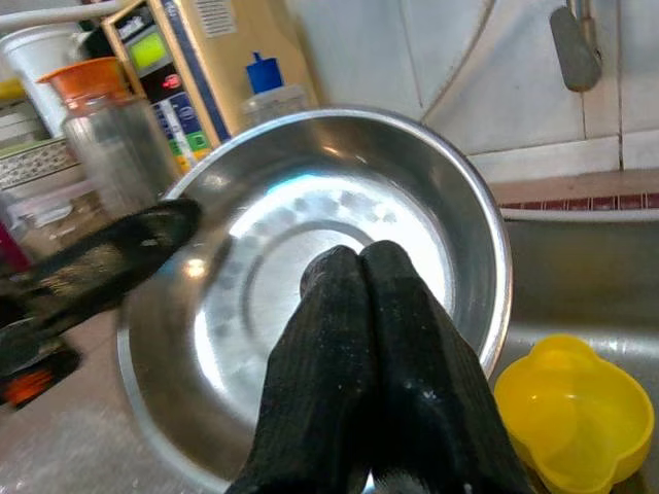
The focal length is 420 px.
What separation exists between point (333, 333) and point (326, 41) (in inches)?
20.43

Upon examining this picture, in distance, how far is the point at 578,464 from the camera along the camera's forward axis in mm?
312

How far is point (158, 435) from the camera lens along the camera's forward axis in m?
0.17

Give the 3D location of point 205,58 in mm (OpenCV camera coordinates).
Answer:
(-115, -173, 387)

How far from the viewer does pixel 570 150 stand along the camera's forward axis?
1.392ft

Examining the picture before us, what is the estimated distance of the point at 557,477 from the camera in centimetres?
28.5

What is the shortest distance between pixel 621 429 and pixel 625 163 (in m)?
0.25

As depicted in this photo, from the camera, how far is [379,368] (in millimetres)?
62

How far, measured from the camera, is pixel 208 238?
9.02 inches

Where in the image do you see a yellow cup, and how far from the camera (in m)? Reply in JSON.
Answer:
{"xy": [573, 422], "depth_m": 0.346}

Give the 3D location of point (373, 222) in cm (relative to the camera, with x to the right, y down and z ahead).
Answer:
(2.2, -0.9, 20.2)

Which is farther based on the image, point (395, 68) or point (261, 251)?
point (395, 68)

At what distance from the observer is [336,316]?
0.215ft

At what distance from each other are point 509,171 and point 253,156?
1.137ft

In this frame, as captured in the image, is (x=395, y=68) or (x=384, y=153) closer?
(x=384, y=153)

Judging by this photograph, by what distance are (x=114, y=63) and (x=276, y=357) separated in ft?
1.52

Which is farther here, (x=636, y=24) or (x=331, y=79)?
(x=331, y=79)

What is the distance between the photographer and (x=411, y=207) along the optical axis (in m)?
0.20
